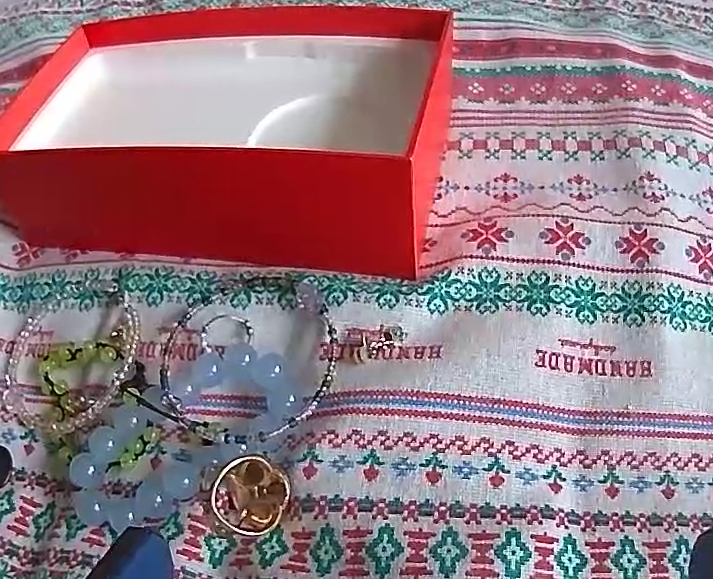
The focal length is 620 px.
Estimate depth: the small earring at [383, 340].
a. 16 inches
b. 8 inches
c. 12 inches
b
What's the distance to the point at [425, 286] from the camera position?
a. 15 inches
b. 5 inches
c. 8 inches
c
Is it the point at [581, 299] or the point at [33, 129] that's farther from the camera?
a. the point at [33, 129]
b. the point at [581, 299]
a
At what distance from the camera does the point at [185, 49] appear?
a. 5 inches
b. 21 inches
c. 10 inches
c
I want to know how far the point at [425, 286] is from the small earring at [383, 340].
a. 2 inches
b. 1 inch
b
